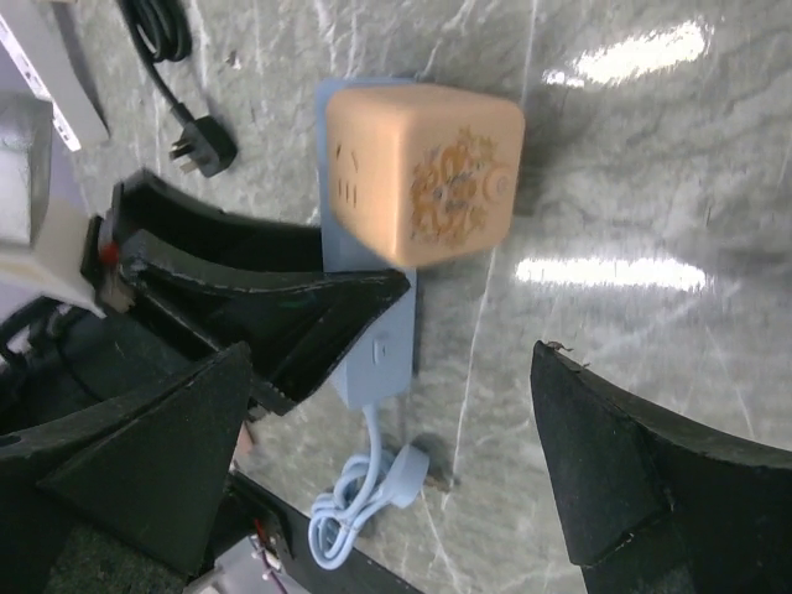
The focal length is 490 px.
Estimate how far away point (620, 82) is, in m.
0.17
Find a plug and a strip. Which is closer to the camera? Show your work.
Plug: at (405, 477), depth ≈ 30.0 cm
Strip: at (378, 359), depth ≈ 26.8 cm
Depths: 26.8 < 30.0
Answer: strip
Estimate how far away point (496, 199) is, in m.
0.18
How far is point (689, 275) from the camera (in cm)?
17.1
